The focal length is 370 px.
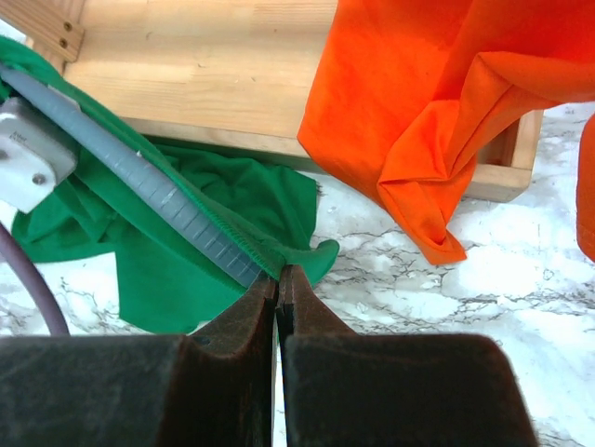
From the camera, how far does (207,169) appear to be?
377mm

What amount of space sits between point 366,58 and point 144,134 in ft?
0.774

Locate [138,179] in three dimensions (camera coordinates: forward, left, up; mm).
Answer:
(174, 76, 22)

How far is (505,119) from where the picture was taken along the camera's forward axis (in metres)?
0.241

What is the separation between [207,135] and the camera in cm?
35.8

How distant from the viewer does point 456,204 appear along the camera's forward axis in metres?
0.295

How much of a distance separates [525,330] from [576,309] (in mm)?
43

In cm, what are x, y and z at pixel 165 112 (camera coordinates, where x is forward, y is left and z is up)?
(43.1, 15.8, 13.4)

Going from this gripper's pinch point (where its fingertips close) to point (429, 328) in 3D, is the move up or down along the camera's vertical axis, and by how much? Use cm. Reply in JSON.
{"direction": "down", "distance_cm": 7.5}

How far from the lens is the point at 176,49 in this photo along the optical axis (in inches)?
17.28

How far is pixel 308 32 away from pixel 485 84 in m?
0.237

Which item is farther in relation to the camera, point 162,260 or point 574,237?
point 162,260

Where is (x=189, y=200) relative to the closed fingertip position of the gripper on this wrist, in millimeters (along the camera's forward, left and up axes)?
(20, 44, 30)

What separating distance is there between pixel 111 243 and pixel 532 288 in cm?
42.5

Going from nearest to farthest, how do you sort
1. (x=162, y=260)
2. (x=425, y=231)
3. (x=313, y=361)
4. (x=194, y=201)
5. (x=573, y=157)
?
1. (x=313, y=361)
2. (x=194, y=201)
3. (x=425, y=231)
4. (x=573, y=157)
5. (x=162, y=260)

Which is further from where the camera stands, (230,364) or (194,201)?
(194,201)

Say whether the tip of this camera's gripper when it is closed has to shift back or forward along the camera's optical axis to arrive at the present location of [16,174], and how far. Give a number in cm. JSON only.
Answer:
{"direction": "forward", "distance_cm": 3.8}

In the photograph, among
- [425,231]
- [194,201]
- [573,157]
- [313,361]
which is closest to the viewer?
[313,361]

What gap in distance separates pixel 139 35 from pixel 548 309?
53.8cm

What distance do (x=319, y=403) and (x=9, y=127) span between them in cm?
21.2

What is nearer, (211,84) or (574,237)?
(574,237)

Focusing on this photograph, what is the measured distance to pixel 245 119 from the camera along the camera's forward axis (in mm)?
401

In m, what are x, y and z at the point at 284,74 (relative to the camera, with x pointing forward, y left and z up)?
(0.397, 0.017, 0.164)

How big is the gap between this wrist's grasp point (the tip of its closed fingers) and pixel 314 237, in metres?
0.222

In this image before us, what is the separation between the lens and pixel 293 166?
14.51 inches

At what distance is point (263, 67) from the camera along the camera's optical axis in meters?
0.405

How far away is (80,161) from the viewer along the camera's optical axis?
210 millimetres
